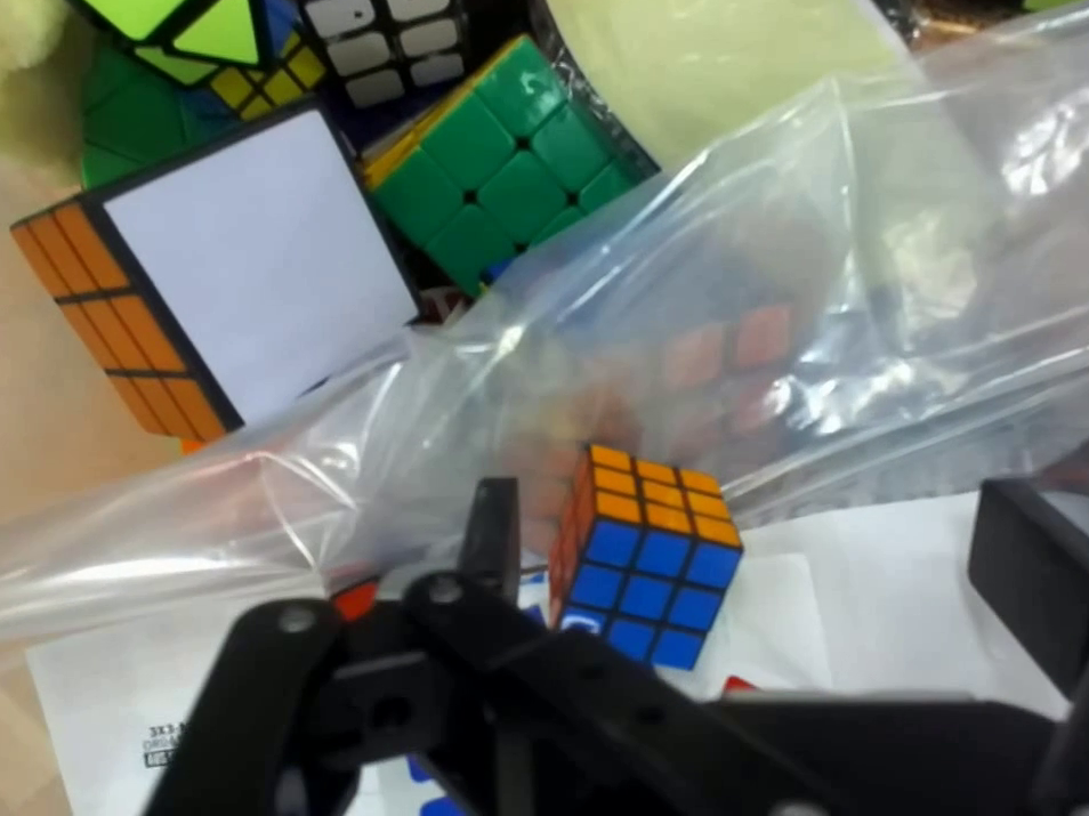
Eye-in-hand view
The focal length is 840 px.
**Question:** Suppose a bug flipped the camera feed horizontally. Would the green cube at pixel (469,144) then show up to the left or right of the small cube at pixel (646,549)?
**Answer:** right

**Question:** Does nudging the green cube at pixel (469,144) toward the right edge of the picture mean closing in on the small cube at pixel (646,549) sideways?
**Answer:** yes

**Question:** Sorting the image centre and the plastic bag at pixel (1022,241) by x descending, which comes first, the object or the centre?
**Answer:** the object

